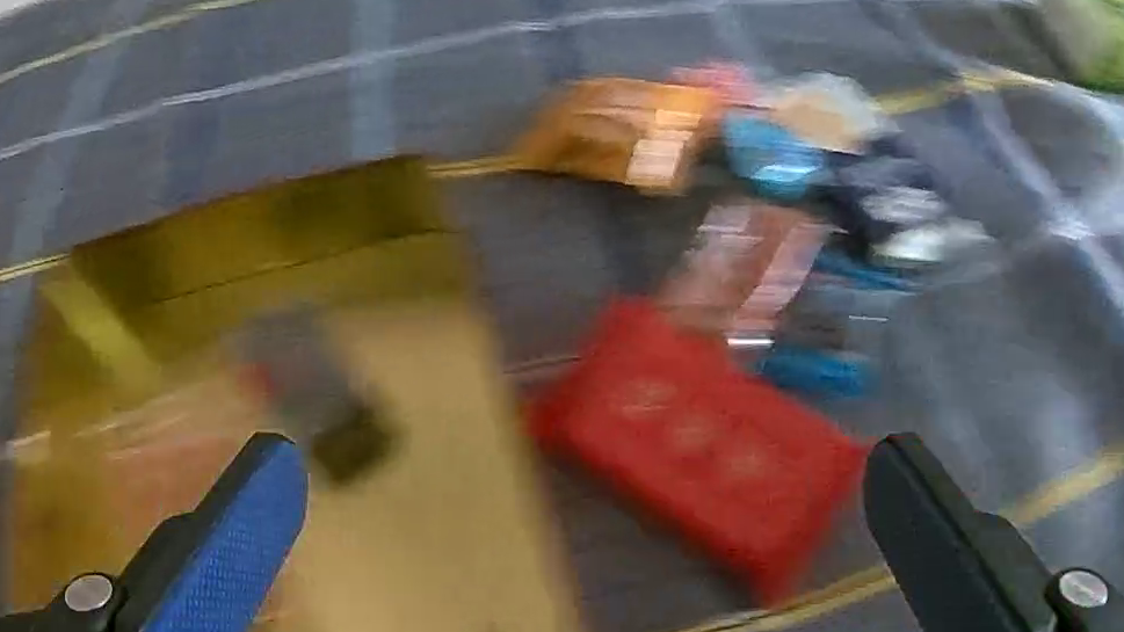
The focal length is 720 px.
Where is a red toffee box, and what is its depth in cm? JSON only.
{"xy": [657, 413], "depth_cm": 23.6}
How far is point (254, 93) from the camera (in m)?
0.375
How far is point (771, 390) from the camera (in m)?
0.258
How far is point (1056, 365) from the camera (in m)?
0.255
